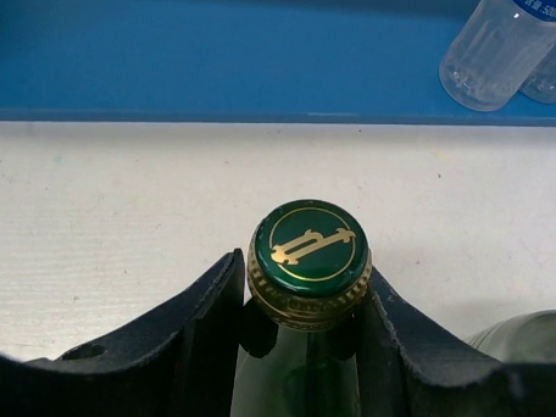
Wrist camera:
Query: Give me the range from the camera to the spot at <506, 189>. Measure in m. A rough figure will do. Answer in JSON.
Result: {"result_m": 0.35}
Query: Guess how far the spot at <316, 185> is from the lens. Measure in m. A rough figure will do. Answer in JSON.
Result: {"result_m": 0.33}
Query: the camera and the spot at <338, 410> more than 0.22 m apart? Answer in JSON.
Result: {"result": false}
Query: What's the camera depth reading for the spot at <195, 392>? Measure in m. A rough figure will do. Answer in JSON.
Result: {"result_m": 0.09}
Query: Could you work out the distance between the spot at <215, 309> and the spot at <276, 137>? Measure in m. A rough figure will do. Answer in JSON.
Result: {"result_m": 0.25}
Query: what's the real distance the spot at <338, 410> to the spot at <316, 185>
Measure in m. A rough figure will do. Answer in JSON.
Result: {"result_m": 0.20}
